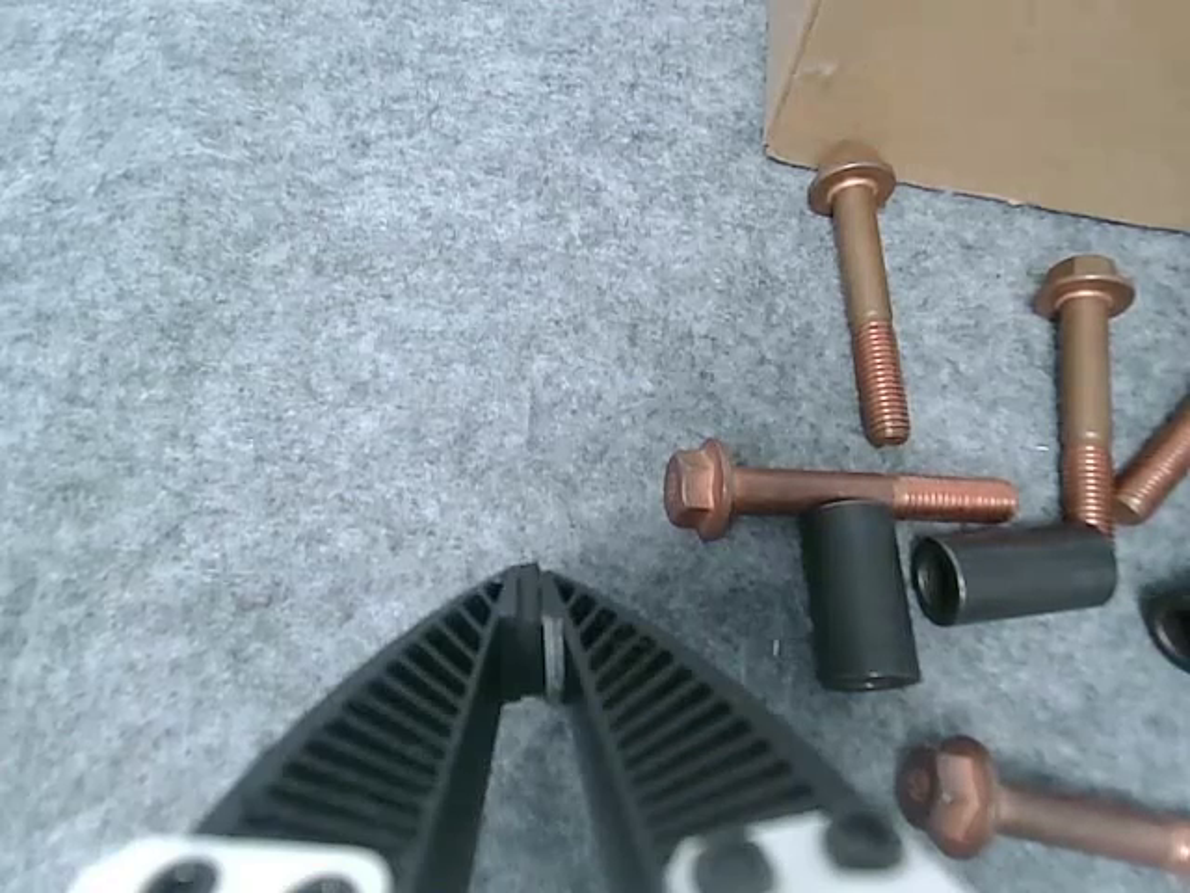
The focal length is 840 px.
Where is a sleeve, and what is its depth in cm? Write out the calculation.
Position in the image: (859, 592)
Edges: (845, 503), (870, 689)
Span in the image = √((870 - 845)² + (689 - 503)²) = 188 px
Actual span ≈ 3.5 cm
Depth = focal length · actual span / span in the image = 840 · 3.5 / 188 = 15.6 cm
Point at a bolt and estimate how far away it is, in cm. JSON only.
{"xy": [837, 492], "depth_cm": 17.2}
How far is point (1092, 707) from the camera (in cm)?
16.8
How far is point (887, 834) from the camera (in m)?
0.08
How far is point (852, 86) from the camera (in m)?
0.20
